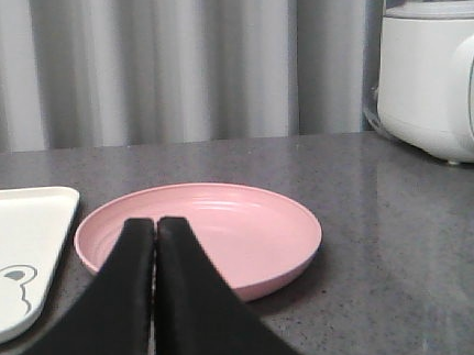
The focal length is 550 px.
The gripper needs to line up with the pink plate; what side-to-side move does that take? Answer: right by 0.088 m
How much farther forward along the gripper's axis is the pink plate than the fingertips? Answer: roughly 0.294 m
